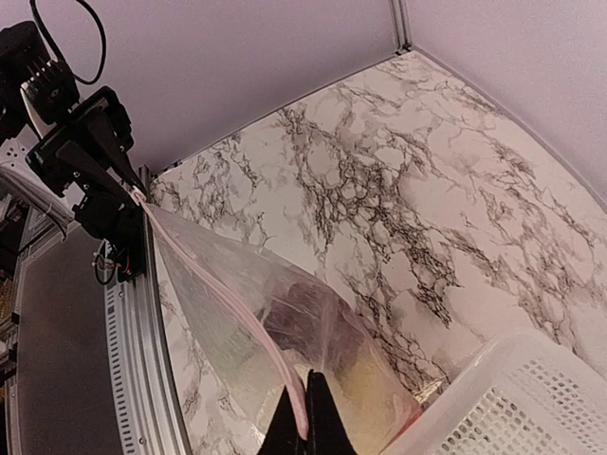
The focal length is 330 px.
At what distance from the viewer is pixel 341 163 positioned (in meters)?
0.552

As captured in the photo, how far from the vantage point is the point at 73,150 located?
21.8cm

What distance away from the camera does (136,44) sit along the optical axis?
1.731 feet

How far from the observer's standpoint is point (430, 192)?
0.466m

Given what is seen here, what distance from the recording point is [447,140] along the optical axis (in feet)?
1.659

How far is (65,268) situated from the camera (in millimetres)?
661

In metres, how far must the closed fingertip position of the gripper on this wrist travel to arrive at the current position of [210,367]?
0.389

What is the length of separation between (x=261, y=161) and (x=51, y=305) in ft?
1.977

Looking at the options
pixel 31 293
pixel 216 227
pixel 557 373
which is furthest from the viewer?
pixel 31 293

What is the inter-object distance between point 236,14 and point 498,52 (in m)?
0.510

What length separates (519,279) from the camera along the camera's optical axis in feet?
1.167

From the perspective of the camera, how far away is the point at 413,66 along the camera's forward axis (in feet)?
2.094

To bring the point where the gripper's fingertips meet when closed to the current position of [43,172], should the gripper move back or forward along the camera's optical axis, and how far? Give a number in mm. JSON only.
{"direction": "forward", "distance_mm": 122}

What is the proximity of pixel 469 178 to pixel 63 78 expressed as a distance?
0.516m

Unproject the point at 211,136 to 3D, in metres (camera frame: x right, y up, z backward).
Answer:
(-0.204, 0.212, -0.751)

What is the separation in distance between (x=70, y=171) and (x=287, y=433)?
0.279 meters

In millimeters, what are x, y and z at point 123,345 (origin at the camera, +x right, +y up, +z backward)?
(-301, -210, -493)

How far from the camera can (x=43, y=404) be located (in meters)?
0.476

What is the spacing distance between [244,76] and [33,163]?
54.8 centimetres

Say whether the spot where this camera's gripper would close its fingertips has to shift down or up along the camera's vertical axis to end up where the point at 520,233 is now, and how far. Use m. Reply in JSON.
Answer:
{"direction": "up", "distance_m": 0.040}

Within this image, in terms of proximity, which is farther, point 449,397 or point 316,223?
point 316,223

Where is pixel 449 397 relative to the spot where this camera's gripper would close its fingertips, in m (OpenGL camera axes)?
(0.170, -0.140, -0.209)

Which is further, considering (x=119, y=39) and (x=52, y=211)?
(x=52, y=211)

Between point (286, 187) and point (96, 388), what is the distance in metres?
0.507

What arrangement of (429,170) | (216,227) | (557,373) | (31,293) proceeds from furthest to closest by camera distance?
(31,293)
(216,227)
(429,170)
(557,373)

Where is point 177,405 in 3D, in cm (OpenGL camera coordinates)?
(-17.3, -26.4, -41.0)

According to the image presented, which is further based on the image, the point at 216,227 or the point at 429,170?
the point at 216,227
